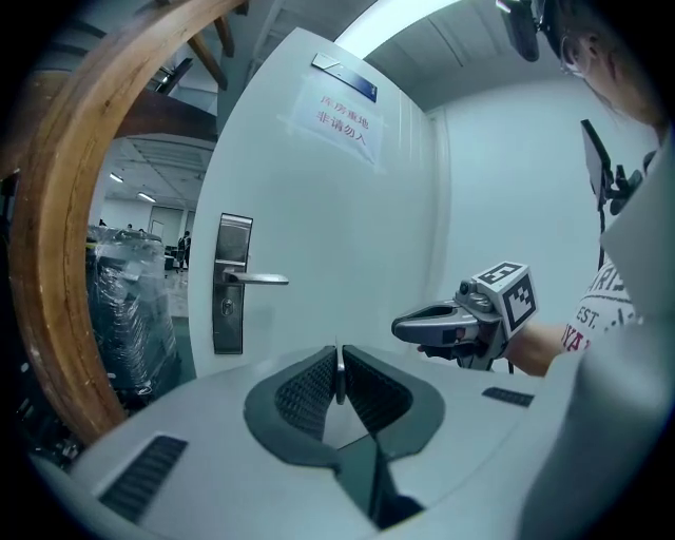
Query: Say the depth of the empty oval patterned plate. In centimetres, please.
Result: Not in the image
Query: Point to the lock plate, then give the depth in centimetres.
Result: (232, 288), 32.6cm
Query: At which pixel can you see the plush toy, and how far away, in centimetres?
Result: No plush toy in this image
